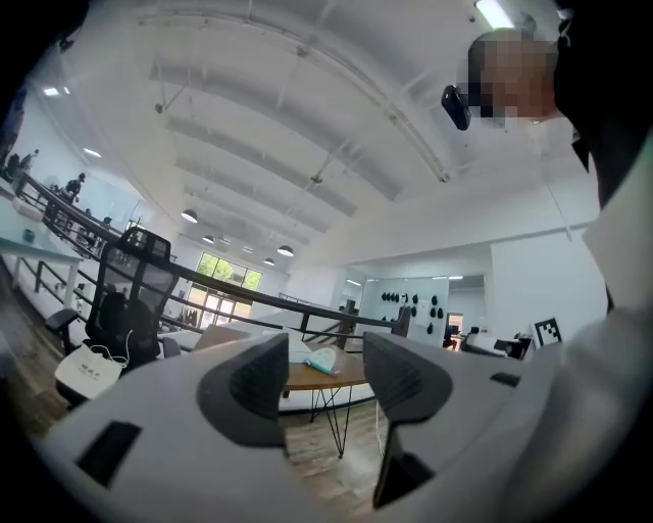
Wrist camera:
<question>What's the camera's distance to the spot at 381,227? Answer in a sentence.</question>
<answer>Relative to the camera, the spot at 381,227 sits at a depth of 129.7 inches.</answer>
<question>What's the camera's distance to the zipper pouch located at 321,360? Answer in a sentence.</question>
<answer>Relative to the camera, the zipper pouch located at 321,360 sits at a depth of 29.3 inches.</answer>
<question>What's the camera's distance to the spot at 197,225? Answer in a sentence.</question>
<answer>Relative to the camera, the spot at 197,225 sits at a depth of 222.7 inches.</answer>
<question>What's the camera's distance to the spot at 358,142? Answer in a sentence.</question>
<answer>Relative to the camera, the spot at 358,142 sits at a depth of 89.4 inches.</answer>
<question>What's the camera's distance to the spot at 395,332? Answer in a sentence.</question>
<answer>Relative to the camera, the spot at 395,332 sits at a depth of 79.6 inches.</answer>
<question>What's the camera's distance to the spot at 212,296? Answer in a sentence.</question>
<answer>Relative to the camera, the spot at 212,296 sits at a depth of 256.1 inches.</answer>
